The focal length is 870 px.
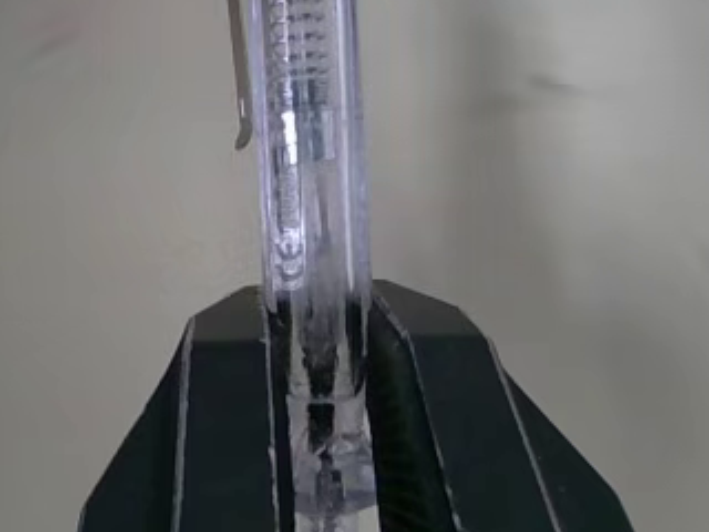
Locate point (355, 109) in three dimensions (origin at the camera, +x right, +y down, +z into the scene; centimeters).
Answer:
(0.0, -1.7, 9.6)

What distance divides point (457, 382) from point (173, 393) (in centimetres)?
2.4

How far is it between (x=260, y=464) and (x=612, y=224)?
10.0cm

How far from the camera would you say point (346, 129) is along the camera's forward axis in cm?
9.4

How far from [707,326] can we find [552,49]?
0.172 feet

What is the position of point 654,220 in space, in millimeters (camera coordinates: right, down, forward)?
(49, -8, 150)

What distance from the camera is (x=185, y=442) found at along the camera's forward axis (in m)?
0.066

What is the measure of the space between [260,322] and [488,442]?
27 mm

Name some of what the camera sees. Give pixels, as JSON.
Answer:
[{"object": "clear tester screwdriver", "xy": [293, 85]}]

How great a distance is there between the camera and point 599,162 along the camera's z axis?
0.151 metres

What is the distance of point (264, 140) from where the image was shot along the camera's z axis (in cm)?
9.4

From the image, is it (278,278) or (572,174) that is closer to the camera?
(278,278)

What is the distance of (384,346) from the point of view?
0.084 meters

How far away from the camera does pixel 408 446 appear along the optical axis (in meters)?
0.071

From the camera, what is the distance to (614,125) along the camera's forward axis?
0.153m

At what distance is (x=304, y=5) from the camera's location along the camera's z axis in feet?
0.304

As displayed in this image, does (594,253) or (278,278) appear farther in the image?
(594,253)
